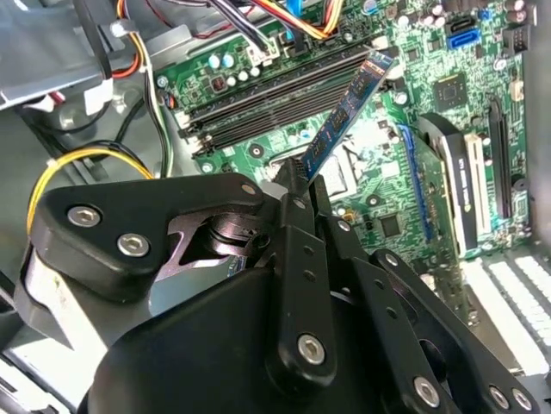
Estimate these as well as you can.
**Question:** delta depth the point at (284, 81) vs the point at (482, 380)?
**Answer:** 15.3 centimetres

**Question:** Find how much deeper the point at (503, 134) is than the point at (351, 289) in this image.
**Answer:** 14.7 centimetres

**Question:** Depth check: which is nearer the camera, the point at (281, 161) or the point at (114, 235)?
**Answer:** the point at (114, 235)

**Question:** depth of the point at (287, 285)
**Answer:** 7.9 centimetres

